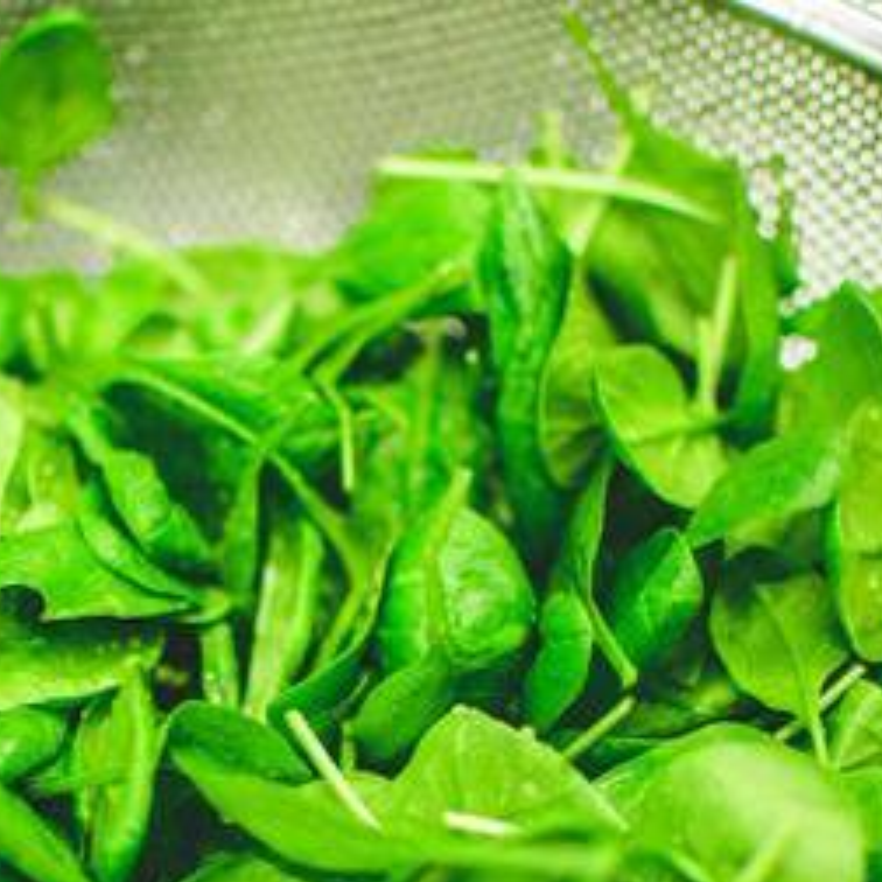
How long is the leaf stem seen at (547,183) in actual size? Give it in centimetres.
~5.9 centimeters
